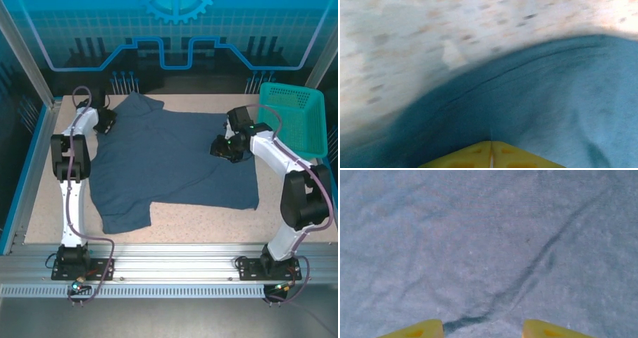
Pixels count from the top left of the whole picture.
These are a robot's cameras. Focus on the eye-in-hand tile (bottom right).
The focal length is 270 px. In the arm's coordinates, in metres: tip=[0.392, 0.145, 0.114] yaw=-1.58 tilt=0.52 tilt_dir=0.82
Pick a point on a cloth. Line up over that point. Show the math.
Cloth: at (478, 202)
Where the gripper would land: (539, 265)
Error right in the image: about -0.044 m
Error up in the image: about 0.044 m
Image right, in the arm's axes = (cos(yaw), sin(yaw)) = (cos(-1.58), sin(-1.58)) = (-0.009, -1.000)
Image up, in the arm's axes = (-sin(yaw), cos(yaw)) = (1.000, -0.009)
Move = error right * image right + error up * image up = -0.044 * (-0.009, -1.000) + 0.044 * (1.000, -0.009) = (0.044, 0.044) m
Target = tip + move = (0.392, 0.145) + (0.044, 0.044) = (0.436, 0.189) m
Length of the move = sqrt(0.044^2 + 0.044^2) = 0.062 m
Lined up before moving (within 0.02 m)? 0.062 >= 0.02, so no
